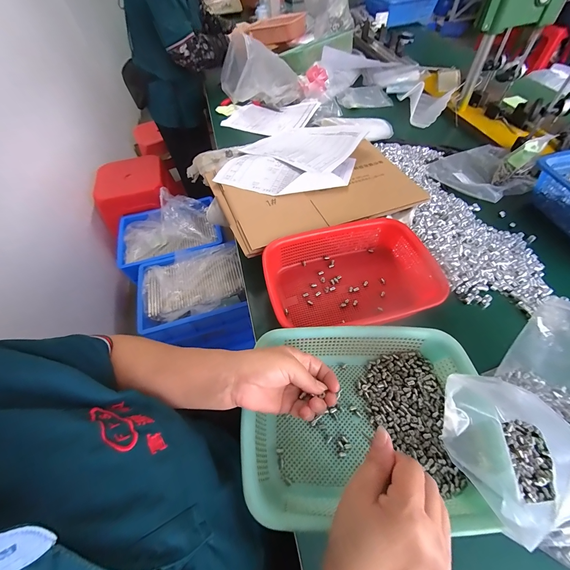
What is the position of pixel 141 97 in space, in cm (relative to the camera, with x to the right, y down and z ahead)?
(-54.7, -71.0, 100.3)

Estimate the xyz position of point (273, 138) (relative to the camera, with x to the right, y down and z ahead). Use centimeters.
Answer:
(-3.4, -42.4, 76.3)

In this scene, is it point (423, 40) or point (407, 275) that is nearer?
point (407, 275)

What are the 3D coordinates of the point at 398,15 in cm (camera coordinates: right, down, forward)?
(53.9, -128.3, 125.5)

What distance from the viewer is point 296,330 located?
387 mm

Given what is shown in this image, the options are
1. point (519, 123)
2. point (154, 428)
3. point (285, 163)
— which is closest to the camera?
point (154, 428)

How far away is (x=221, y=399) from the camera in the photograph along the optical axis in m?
0.291

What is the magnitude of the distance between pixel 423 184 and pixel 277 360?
0.595 metres

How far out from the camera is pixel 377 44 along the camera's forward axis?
1142mm

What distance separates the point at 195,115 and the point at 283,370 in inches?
49.68

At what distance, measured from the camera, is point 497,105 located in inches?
30.93

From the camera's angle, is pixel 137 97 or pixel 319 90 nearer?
pixel 319 90

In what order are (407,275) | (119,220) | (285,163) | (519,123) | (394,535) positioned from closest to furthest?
(394,535), (407,275), (285,163), (519,123), (119,220)

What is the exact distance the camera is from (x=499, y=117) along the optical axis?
0.791 m

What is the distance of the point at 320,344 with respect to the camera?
1.313ft

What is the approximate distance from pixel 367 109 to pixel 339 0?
2.225ft

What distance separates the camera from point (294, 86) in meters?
0.913

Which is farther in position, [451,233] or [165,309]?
[165,309]

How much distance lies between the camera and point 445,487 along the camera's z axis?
1.048ft

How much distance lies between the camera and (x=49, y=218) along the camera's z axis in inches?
40.15

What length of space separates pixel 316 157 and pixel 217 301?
1.797 feet

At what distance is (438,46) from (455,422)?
174.9 centimetres

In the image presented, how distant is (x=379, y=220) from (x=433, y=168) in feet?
0.997
